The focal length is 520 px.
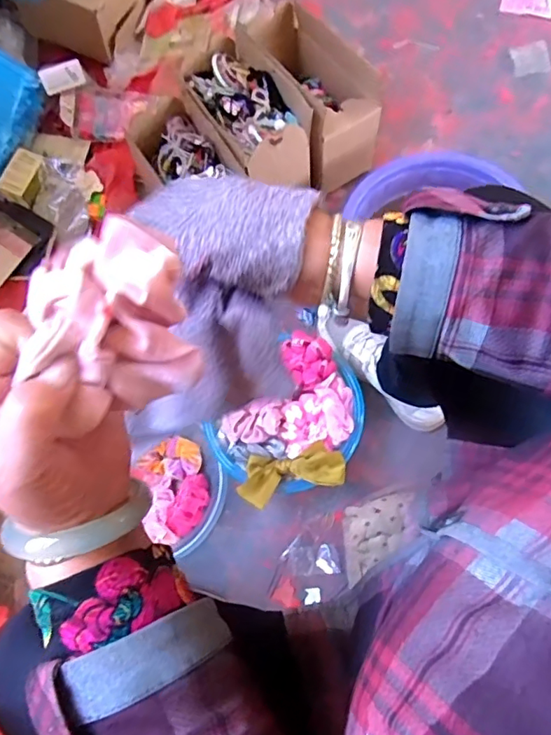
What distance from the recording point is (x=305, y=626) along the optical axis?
0.39 m

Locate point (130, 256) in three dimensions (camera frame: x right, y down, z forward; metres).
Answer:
(-0.062, -0.046, 0.230)

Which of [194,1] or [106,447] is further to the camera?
[194,1]

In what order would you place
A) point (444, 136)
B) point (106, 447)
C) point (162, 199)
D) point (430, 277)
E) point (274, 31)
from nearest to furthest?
point (106, 447) < point (430, 277) < point (162, 199) < point (274, 31) < point (444, 136)

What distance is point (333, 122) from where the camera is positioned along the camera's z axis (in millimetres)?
808

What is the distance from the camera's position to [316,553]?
0.76 m

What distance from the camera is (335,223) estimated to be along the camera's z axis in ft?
1.04

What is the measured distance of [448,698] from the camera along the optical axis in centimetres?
18.5

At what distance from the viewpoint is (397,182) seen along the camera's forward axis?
82.0 centimetres

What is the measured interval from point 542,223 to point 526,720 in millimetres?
253

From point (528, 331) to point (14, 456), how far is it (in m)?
0.27

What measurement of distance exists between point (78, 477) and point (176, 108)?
72.2 cm

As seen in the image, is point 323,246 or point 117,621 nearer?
point 117,621

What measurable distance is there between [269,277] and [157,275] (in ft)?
0.36

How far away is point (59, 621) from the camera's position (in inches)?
9.41

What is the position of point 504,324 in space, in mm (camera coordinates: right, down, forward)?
(130, -23, 301)

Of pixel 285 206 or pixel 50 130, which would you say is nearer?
pixel 285 206

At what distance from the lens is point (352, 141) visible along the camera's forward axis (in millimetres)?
842

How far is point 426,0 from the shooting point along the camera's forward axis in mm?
1065

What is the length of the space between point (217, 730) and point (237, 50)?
87.8 centimetres

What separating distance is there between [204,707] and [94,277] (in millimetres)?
212

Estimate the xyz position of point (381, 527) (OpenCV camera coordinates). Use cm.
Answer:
(10.5, 16.1, 50.3)

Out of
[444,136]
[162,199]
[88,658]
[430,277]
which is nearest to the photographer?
[88,658]
